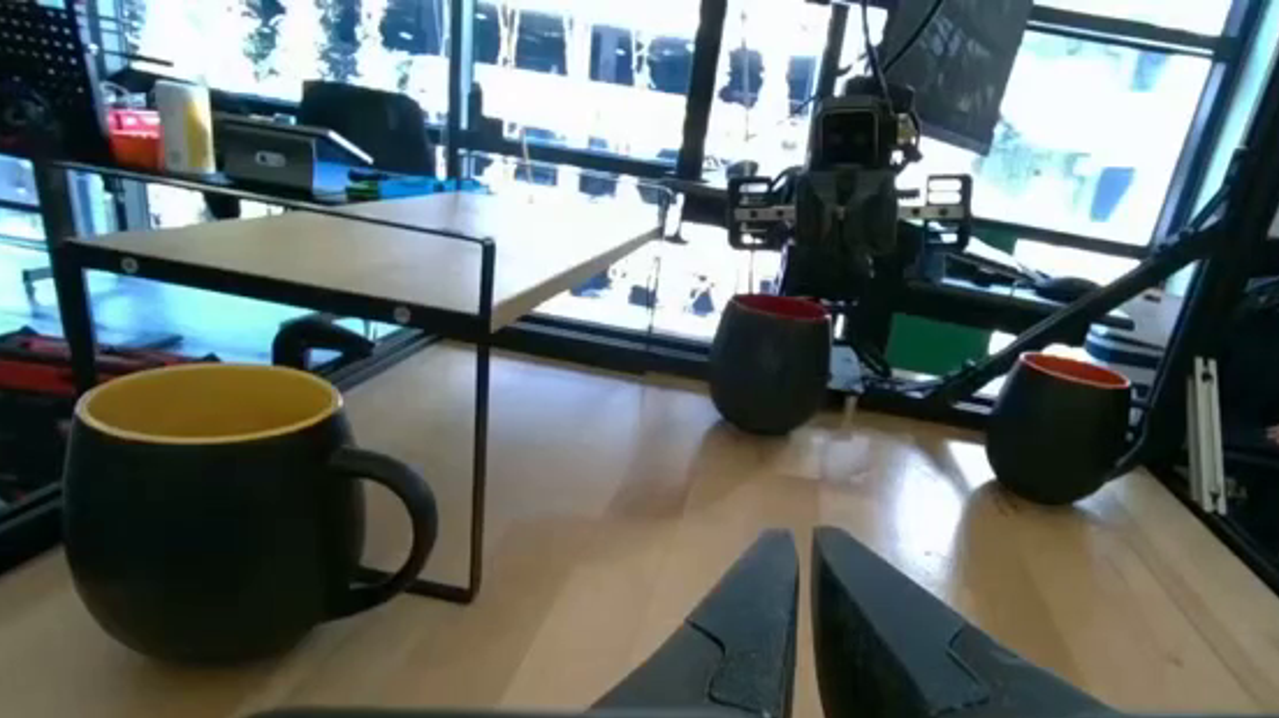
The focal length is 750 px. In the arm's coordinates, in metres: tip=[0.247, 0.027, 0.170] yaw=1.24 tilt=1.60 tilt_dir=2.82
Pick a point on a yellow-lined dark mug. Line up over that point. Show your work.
Yellow-lined dark mug: pixel (214, 499)
Going straight down, the gripper lands: below the image
Offset right in the image ≈ -0.181 m
Offset up in the image ≈ 0.145 m
Image right, in the arm's axes = (cos(yaw), sin(yaw)) = (cos(1.24), sin(1.24)) = (0.325, 0.946)
Image up, in the arm's axes = (-sin(yaw), cos(yaw)) = (-0.946, 0.325)
Move = offset right × image right + offset up × image up = -0.181 × (0.325, 0.946) + 0.145 × (-0.946, 0.325) = (-0.196, -0.124) m
Target = tip + move = (0.247, 0.027) + (-0.196, -0.124) = (0.051, -0.097) m
Distance to move = √((-0.196)² + (-0.124)²) = 0.232 m
Lined up before the move (within 0.02 m)? 0.232 ≥ 0.02, so no
